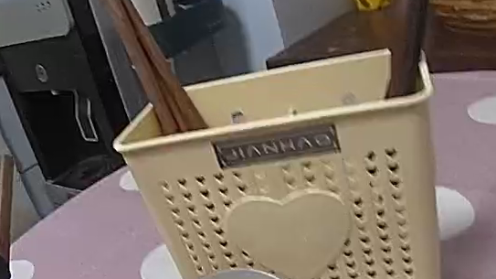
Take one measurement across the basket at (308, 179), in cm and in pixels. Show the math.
True size ≈ 13.0 cm
Edges: (155, 223), (435, 207)
Size in the image = √((435 - 155)² + (223 - 207)²) = 280 px
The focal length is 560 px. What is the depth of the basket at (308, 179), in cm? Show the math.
Depth = focal length · true size / size in the image = 560 · 13.0 / 280 = 26.0 cm
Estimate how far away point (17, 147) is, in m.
1.104
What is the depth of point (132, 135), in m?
0.267
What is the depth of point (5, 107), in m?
1.064
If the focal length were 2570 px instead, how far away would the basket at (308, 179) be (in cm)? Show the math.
Depth = focal length · true size / size in the image = 2570 · 13.0 / 280 = 119.3 cm
